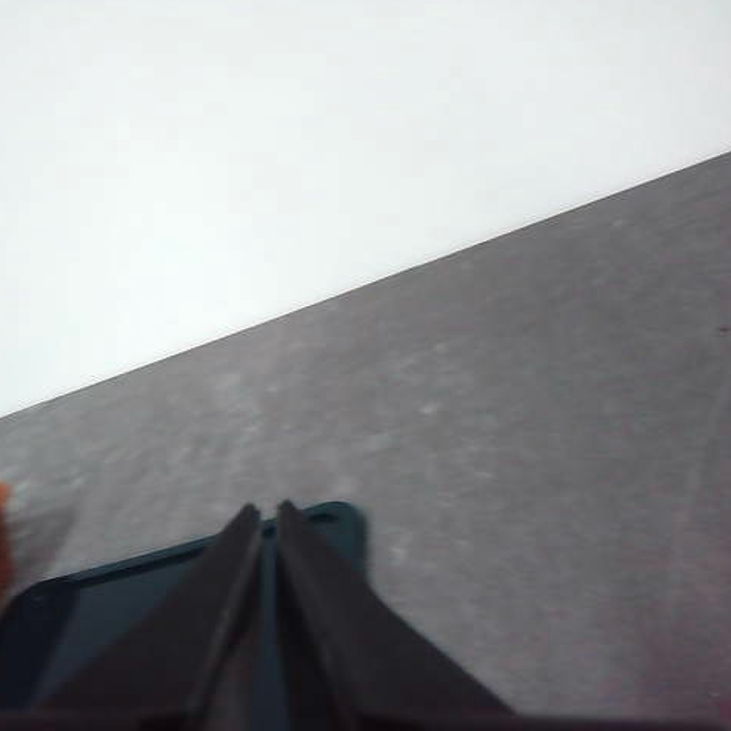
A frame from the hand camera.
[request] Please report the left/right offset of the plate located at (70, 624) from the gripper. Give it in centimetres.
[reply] Left: 12.6 centimetres
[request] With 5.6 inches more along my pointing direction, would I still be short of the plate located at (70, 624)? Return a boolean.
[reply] True
